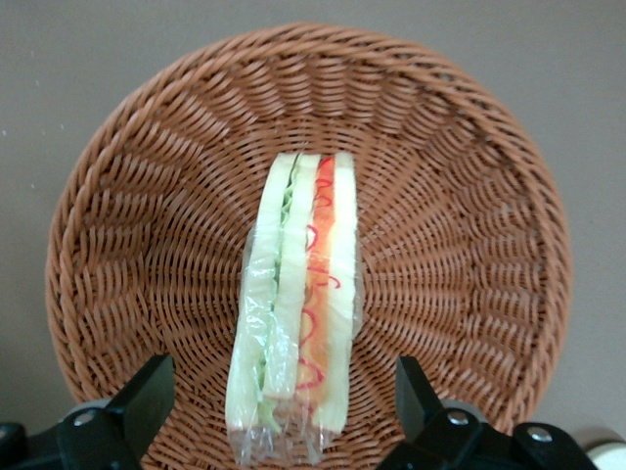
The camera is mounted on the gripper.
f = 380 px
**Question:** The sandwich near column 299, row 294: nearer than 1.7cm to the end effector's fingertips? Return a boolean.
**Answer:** false

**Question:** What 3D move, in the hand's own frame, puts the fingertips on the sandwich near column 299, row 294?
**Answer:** 0.5cm to the right, 2.7cm up, 0.9cm forward

